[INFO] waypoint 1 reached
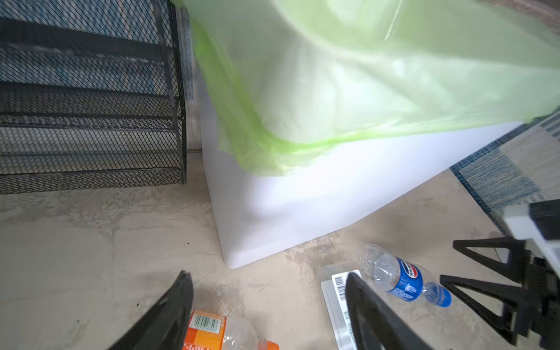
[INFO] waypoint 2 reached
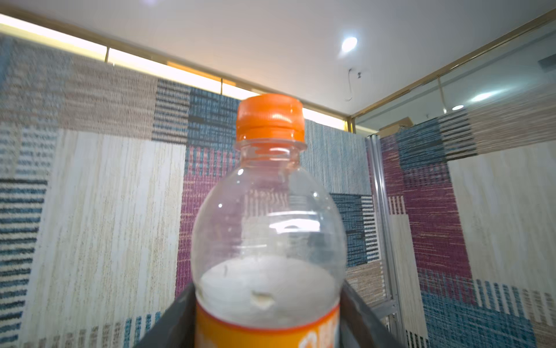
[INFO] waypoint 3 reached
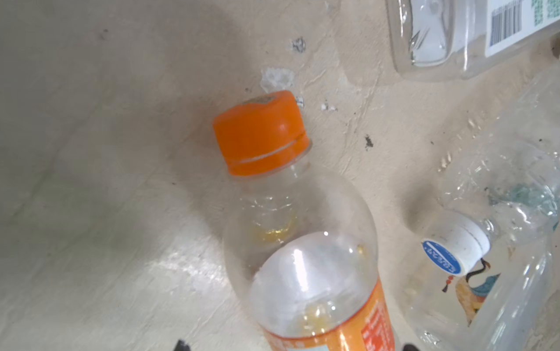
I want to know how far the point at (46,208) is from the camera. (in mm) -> Measured from the camera, the point at (46,208) is 108 mm away.
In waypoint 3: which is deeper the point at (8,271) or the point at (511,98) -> Of the point at (8,271) and the point at (511,98), the one with the larger depth is the point at (511,98).
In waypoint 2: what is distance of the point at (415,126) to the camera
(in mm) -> The estimated depth of the point at (415,126) from the camera is 652 mm.
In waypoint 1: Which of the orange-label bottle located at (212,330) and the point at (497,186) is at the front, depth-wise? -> Of the orange-label bottle located at (212,330) and the point at (497,186), the lower depth value goes to the orange-label bottle located at (212,330).
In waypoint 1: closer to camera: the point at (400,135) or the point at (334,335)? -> Of the point at (334,335) and the point at (400,135), the one nearer the lens is the point at (400,135).
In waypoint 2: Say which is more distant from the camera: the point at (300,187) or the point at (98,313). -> Depth comparison of the point at (300,187) and the point at (98,313): the farther is the point at (98,313).
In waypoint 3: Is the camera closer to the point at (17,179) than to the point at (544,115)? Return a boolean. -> true
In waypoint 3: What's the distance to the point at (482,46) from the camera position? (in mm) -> The camera sees the point at (482,46) at a depth of 127 mm.
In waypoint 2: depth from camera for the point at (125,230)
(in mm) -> The range from the camera to the point at (125,230) is 350 mm.
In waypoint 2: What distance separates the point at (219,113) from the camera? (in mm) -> The camera sees the point at (219,113) at a depth of 470 mm.
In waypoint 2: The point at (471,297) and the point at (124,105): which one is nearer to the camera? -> Looking at the point at (471,297) and the point at (124,105), what sits nearer the lens is the point at (124,105).
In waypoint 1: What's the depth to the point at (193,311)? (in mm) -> From where the picture was taken, the point at (193,311) is about 229 mm away.
